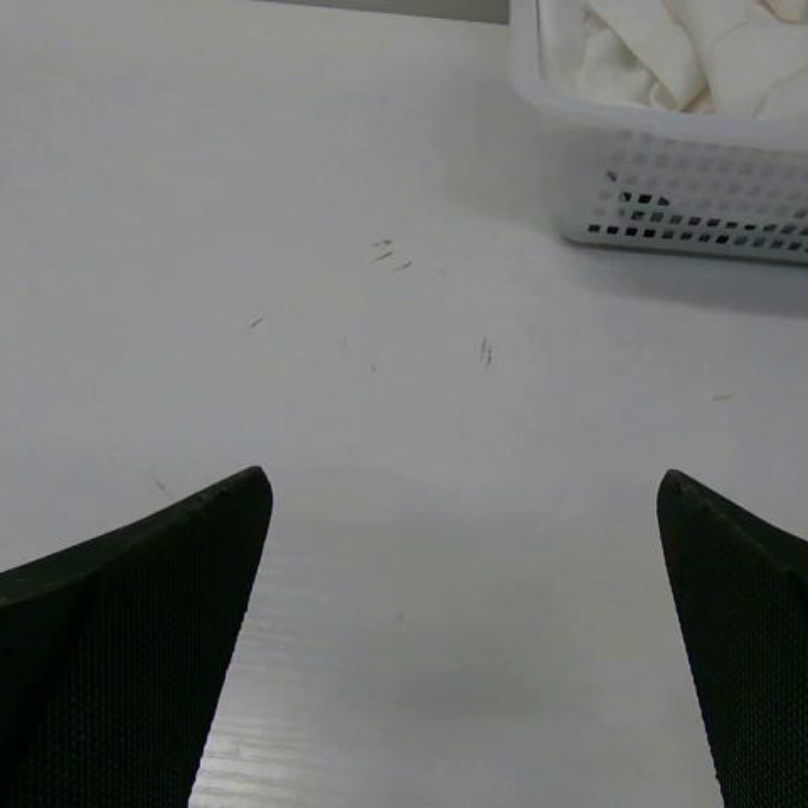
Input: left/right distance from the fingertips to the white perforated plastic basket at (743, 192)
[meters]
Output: right by 0.130 m
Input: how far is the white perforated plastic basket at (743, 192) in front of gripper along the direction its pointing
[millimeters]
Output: around 206 mm
